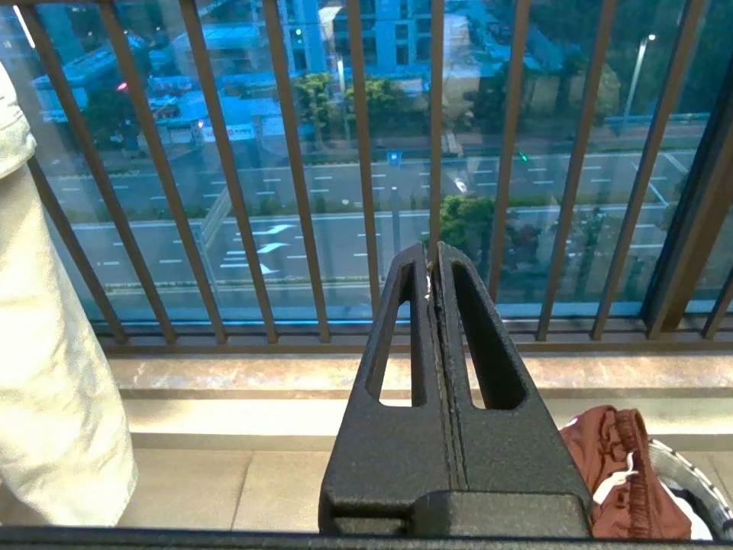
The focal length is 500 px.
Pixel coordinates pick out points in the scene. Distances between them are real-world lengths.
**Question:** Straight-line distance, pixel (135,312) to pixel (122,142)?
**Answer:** The distance is about 473 millimeters.

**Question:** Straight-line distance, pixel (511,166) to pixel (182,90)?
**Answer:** The distance is about 591 millimeters.

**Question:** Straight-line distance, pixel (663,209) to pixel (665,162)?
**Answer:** The distance is about 112 millimeters.

